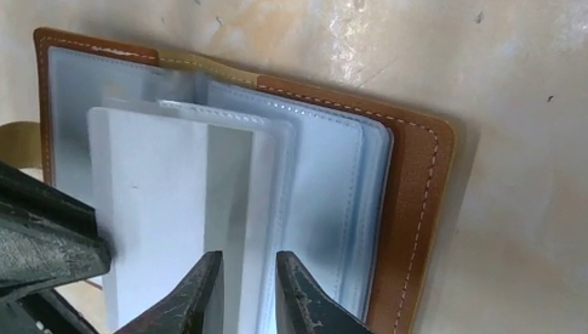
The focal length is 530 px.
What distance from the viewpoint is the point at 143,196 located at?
0.515ft

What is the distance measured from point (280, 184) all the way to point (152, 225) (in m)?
0.044

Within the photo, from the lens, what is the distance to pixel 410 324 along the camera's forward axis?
0.474ft

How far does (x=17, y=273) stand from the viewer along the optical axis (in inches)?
6.19

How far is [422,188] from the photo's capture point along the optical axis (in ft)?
0.435

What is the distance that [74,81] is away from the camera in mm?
186

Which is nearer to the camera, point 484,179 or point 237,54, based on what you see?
point 484,179

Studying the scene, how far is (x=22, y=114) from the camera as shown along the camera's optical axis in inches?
9.83

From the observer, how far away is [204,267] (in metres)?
0.125

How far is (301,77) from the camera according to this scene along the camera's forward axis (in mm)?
149

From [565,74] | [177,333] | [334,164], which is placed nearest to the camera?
[177,333]

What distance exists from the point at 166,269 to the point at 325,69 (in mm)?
80

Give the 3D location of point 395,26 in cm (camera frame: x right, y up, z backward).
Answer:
(2.4, 3.4, -12.9)

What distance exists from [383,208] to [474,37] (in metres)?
0.047

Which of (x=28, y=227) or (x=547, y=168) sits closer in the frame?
(x=547, y=168)

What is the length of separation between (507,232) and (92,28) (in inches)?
6.42

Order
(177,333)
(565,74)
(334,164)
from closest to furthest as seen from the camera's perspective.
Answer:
(177,333), (565,74), (334,164)

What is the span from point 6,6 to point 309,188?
179 millimetres

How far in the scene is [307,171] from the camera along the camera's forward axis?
0.146 m

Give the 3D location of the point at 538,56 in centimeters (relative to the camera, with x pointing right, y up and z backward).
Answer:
(5.1, 2.3, -11.3)

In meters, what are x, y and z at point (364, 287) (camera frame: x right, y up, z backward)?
(0.020, -0.034, -0.147)

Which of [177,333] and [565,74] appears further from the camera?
[565,74]

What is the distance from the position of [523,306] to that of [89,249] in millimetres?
122
